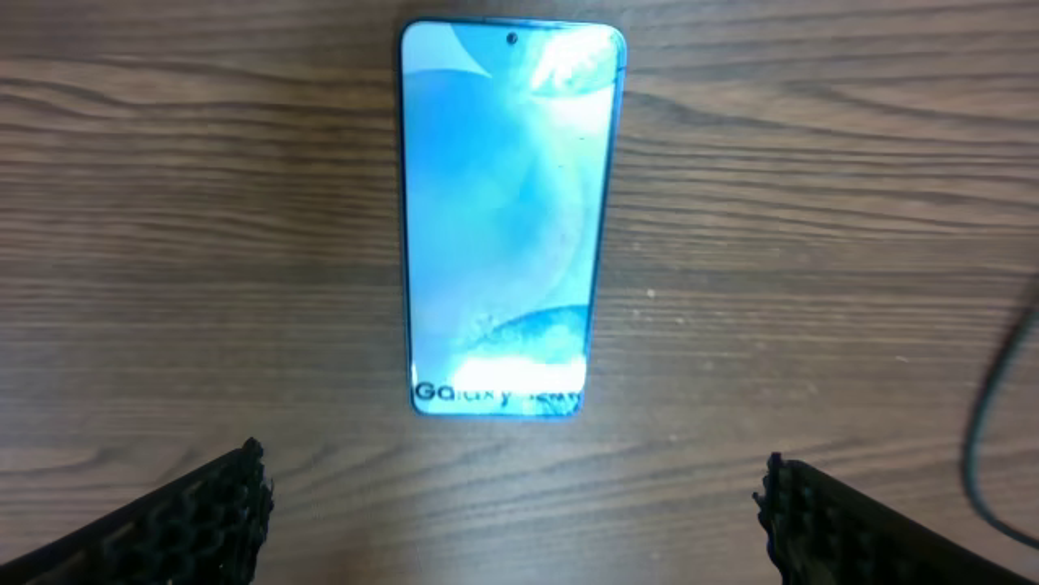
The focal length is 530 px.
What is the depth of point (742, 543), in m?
0.292
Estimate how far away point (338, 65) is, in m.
0.180
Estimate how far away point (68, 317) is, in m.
0.213
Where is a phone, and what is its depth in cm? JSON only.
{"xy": [510, 83], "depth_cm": 17.8}
